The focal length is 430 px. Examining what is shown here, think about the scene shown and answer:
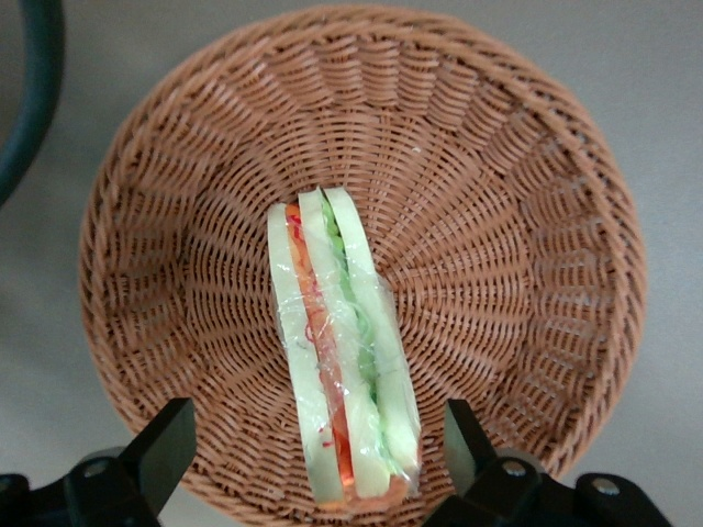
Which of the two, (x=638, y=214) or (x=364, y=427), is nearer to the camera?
(x=364, y=427)

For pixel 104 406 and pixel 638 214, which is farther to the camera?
pixel 104 406

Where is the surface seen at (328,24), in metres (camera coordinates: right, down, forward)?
(-0.011, -0.110, 0.191)

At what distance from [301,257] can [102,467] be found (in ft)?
0.403

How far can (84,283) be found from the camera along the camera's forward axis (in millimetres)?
230

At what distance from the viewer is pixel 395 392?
0.172 meters

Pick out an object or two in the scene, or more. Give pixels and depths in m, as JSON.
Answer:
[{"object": "reddish-brown wicker basket", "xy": [516, 253], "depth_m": 0.247}, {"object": "sandwich", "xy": [339, 362], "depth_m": 0.178}]

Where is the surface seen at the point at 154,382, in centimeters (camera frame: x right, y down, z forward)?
(-12.0, 6.8, 25.4)

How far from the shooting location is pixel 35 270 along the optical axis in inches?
11.30

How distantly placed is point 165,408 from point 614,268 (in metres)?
0.205

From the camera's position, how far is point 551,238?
23.4cm

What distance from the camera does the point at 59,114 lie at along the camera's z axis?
26.4 centimetres

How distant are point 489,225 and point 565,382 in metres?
0.096

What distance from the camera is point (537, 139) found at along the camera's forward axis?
20.5cm

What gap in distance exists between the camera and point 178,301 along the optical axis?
27.0 cm

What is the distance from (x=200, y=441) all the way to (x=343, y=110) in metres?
0.216

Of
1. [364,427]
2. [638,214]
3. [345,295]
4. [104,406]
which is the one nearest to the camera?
[364,427]

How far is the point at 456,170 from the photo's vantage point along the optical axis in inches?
9.48
